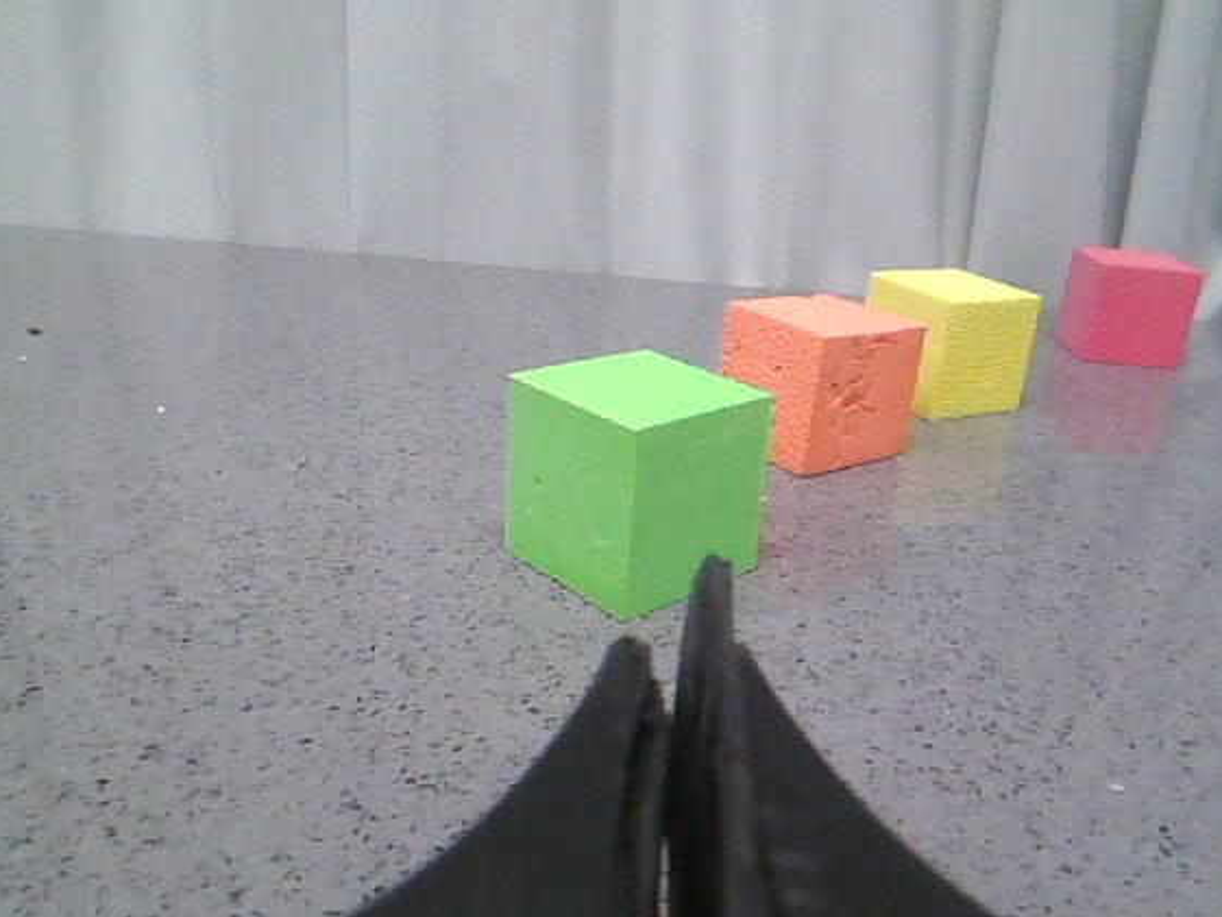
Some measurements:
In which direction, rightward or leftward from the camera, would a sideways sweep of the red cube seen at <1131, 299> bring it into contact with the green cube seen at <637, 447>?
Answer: leftward
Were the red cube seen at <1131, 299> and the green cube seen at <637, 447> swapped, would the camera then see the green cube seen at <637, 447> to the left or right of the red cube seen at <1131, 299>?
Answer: right
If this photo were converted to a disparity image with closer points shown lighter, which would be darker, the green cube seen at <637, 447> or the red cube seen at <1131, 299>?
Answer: the red cube
